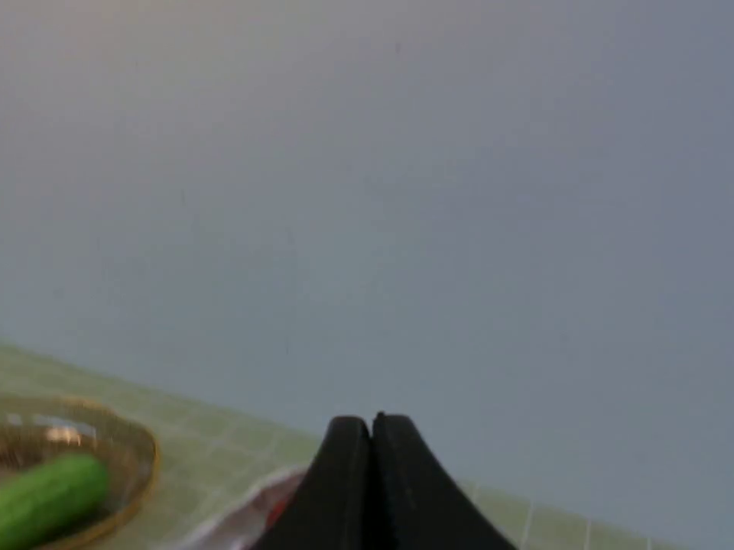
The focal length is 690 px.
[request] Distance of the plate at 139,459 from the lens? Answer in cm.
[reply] 47.3 cm
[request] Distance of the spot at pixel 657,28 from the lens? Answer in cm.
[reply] 44.5 cm
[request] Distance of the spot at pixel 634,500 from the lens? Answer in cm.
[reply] 9.1 cm
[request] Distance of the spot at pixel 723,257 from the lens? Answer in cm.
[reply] 46.1 cm
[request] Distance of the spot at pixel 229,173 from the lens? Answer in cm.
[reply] 56.7 cm
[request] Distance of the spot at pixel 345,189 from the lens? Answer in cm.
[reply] 53.6 cm
